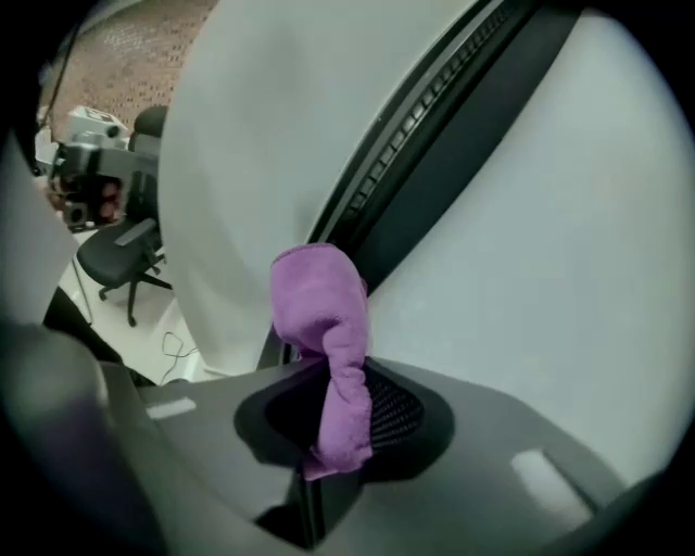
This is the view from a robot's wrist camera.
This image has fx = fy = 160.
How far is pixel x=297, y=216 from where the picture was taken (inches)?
~9.3 inches
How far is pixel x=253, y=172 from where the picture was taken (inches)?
~7.4 inches
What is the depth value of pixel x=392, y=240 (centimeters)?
~16.4 centimeters
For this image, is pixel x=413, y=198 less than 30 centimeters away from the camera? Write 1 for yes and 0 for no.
1
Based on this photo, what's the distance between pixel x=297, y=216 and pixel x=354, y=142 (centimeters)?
~13.3 centimeters
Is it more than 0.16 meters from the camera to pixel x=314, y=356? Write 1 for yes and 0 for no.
0
